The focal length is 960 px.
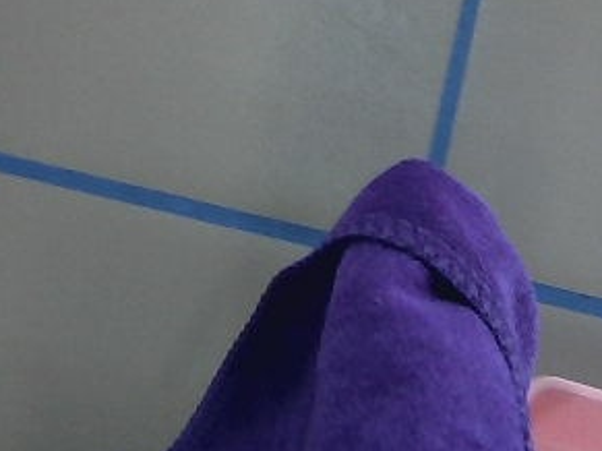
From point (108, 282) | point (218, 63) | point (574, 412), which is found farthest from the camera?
point (218, 63)

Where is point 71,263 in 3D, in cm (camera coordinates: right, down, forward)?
(-11.1, 1.8, 47.8)

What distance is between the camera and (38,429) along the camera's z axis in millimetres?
456

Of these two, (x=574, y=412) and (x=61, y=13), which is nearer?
(x=574, y=412)

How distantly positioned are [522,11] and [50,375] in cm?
31.3

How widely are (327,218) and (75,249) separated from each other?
0.410 feet

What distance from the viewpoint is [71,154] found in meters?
0.49

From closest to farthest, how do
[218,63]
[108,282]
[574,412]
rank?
[574,412] < [108,282] < [218,63]

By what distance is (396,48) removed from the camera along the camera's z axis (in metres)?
0.52

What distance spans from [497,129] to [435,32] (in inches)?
2.56

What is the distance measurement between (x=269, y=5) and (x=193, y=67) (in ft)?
0.18

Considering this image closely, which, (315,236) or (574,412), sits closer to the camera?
(574,412)

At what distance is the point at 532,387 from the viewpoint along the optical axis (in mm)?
371

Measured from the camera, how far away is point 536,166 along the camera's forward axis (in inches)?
19.76

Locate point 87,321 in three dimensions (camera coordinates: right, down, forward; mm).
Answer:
(-101, 45, 470)

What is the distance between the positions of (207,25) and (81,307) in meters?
0.16

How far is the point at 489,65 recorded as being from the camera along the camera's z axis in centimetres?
51.6

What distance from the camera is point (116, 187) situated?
0.49m

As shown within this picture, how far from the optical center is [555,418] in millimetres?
423

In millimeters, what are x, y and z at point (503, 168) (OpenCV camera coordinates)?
(107, -30, 501)

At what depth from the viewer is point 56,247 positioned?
47.9cm

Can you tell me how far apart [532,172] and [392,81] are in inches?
3.52
